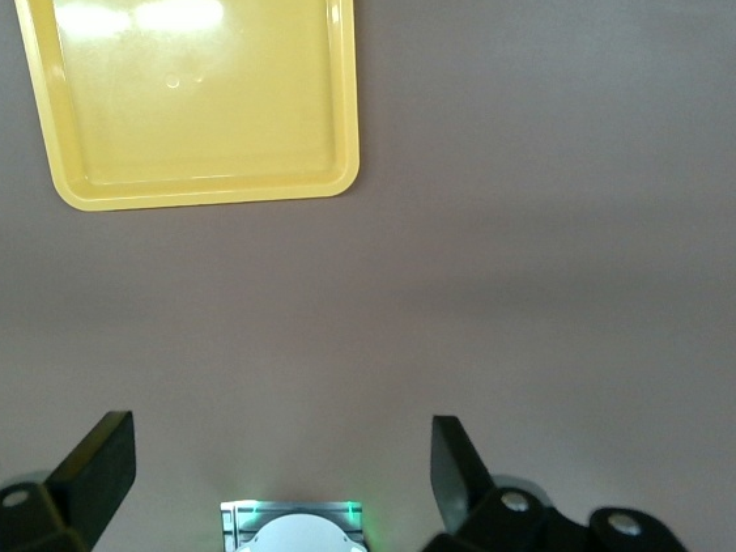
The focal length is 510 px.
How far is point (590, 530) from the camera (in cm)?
9.8
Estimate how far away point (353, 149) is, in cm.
54.1
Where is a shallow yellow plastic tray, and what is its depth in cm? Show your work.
Pixel: (191, 55)
Endpoints: (32, 78), (353, 58)
Span in the image = √((353 - 32)² + (78 - 58)²) = 322 px
Physical span ≈ 33.1 cm
Depth = focal length · physical span / span in the image = 510 · 33.1 / 322 = 52.4 cm
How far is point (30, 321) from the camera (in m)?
0.626
